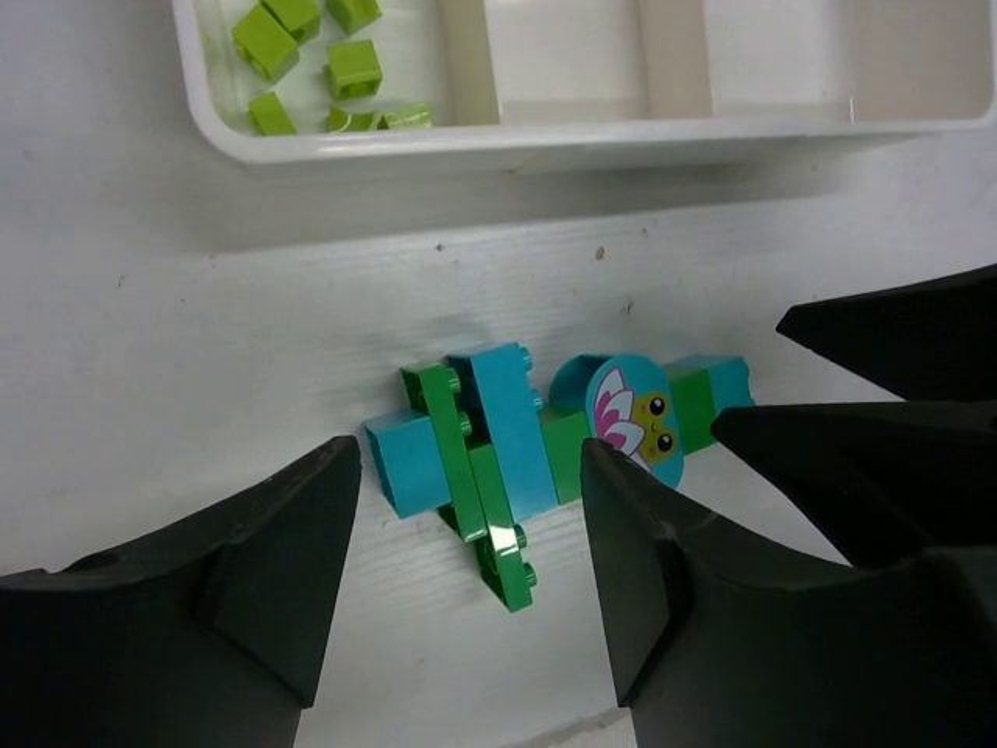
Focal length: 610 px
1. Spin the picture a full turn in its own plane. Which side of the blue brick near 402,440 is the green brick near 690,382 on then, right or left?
right
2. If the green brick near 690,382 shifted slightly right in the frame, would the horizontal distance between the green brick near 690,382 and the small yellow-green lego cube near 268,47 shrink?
no
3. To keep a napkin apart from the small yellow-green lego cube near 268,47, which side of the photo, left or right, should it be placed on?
right
